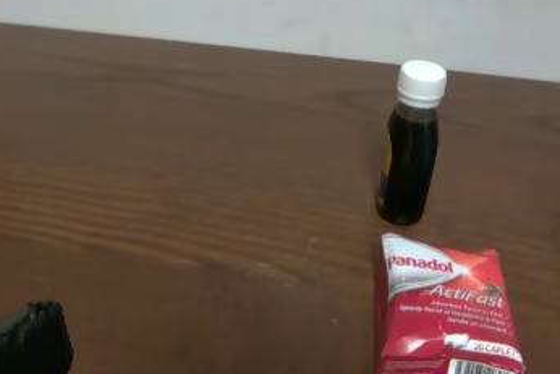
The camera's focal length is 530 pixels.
From the lens, the white cap is about 32.3cm away.
To grasp the bottle, the gripper must open about 3.0cm.
Side to side, the width of the white cap is about 2.9cm.
